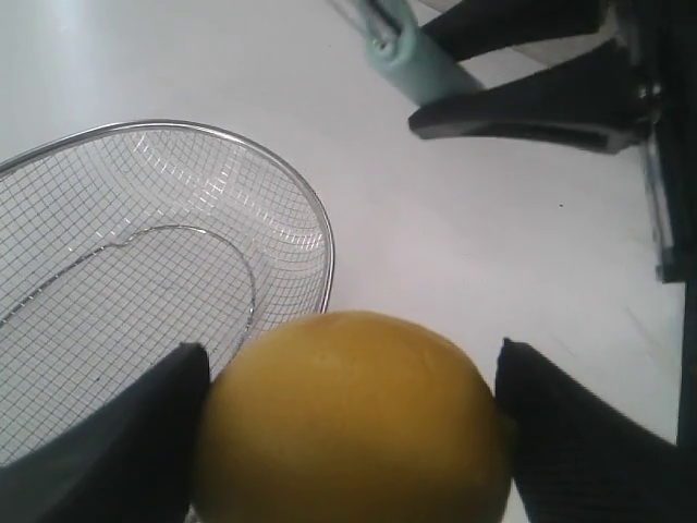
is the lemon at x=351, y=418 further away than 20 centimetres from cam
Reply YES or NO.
NO.

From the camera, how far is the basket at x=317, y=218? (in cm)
34.7 centimetres.

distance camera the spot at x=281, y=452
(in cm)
8.8 centimetres.

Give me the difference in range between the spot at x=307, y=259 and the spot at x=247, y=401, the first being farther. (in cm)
25.3 centimetres.

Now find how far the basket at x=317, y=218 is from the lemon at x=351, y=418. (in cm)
26.2 centimetres.

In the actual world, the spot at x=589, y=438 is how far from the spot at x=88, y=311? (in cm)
32.0 centimetres.

